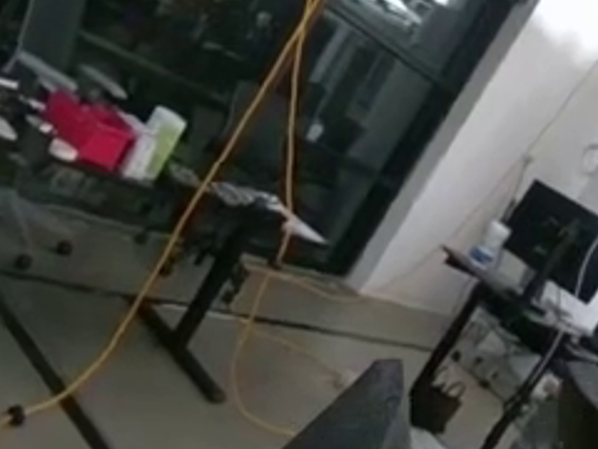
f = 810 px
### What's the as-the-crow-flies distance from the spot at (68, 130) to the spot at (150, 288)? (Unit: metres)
~1.57 m.

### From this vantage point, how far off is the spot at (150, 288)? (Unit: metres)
~3.93 m.

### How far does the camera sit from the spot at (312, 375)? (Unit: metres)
~4.10 m.

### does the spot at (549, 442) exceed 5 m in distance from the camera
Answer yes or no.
No.

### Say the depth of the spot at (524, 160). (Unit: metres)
~5.65 m.

